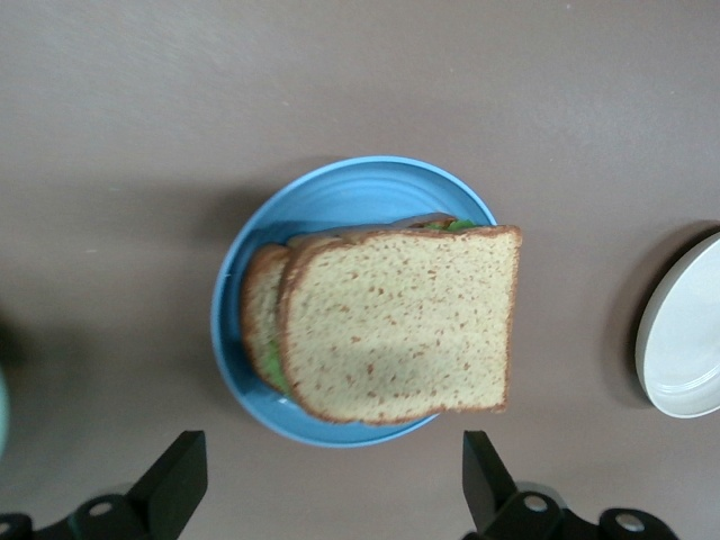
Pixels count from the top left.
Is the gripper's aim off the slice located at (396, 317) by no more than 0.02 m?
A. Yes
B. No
B.
